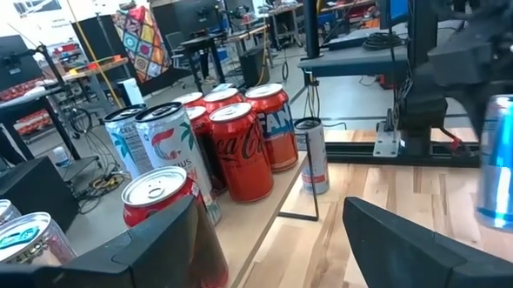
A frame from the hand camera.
<question>Would shifting the blue can at pixel 498,201 a little to the right in the picture bring it closer to the red Coca-Cola can at pixel 237,136 there?</question>
<answer>no</answer>
<question>Splitting the picture with one vertical line so the red Coca-Cola can at pixel 237,136 and the blue can at pixel 498,201 land on different sides, which side gets the blue can at pixel 498,201: right or left?</question>
<answer>right</answer>
